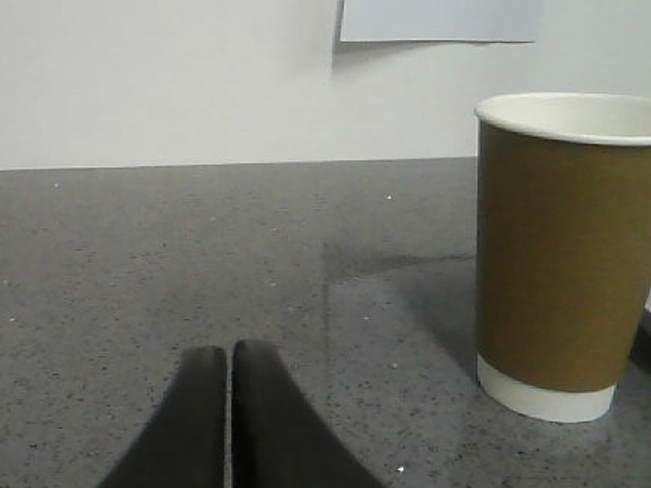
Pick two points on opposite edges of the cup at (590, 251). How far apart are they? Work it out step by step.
Physical span ≈ 14.6 cm
Opposite edges: (590, 95), (590, 419)
Apparent span = 419 - 95 = 324 px
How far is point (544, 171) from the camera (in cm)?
28.4
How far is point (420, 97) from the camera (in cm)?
71.1
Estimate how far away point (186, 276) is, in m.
0.461
